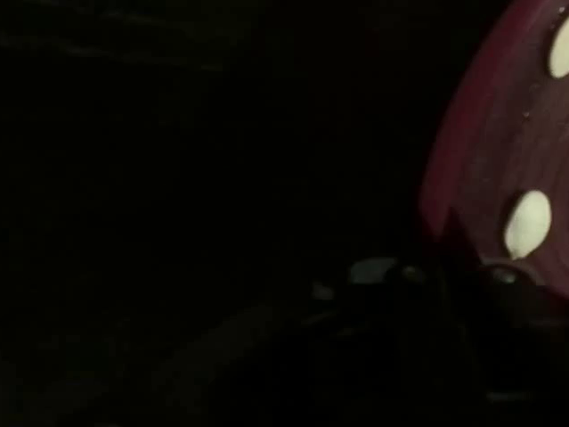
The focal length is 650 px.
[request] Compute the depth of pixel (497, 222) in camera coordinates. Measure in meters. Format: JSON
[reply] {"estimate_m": 0.175}
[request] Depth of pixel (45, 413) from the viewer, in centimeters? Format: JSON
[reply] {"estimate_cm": 22.0}
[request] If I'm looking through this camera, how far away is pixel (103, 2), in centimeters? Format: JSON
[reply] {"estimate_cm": 15.5}
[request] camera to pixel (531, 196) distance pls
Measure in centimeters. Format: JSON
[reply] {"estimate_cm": 17.4}
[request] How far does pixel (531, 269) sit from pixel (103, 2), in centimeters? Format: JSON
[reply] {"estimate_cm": 13.6}
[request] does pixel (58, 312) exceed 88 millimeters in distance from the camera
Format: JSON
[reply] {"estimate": true}
